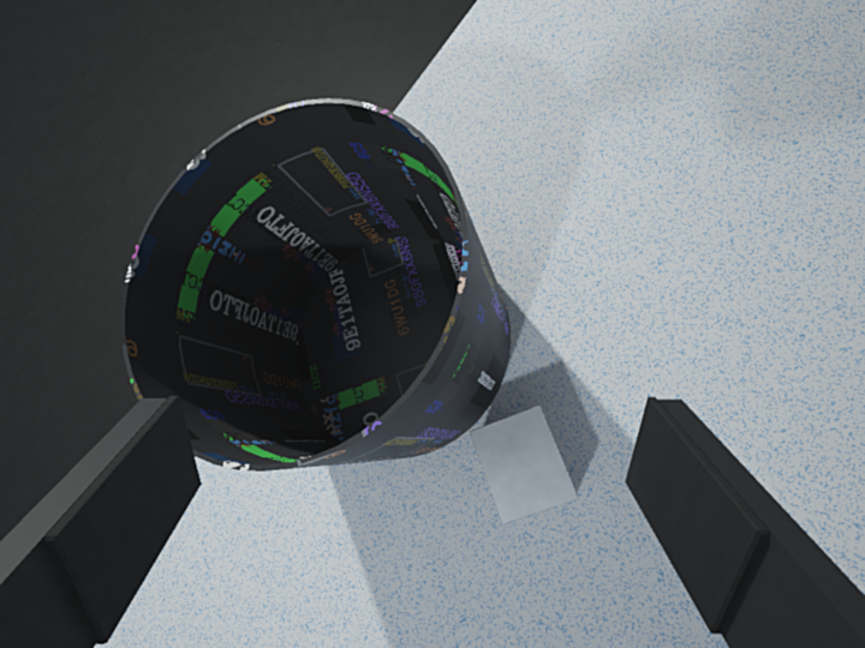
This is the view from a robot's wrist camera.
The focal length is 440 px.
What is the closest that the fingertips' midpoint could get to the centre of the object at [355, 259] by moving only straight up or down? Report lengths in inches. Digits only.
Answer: 5.4
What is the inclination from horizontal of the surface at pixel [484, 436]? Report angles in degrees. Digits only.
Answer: 0
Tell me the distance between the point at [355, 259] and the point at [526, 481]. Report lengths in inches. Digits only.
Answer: 9.7
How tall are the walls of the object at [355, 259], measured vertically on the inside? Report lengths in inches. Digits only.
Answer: 6.7
